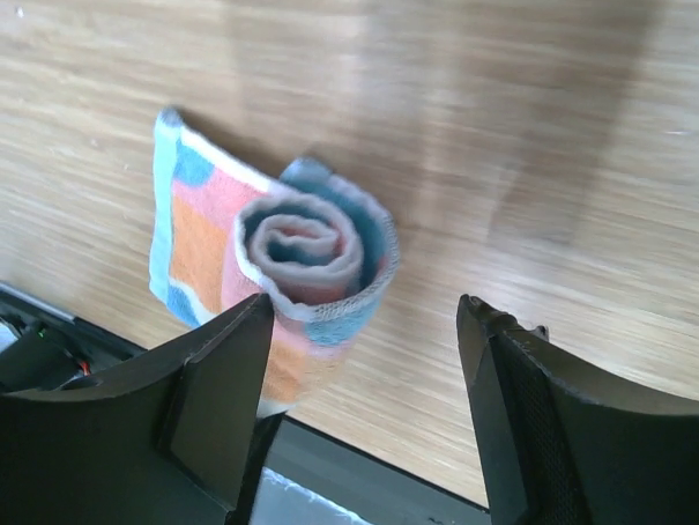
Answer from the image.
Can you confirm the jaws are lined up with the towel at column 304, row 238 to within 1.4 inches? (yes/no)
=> yes
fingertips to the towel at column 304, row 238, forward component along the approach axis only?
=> roughly 1.0 inches
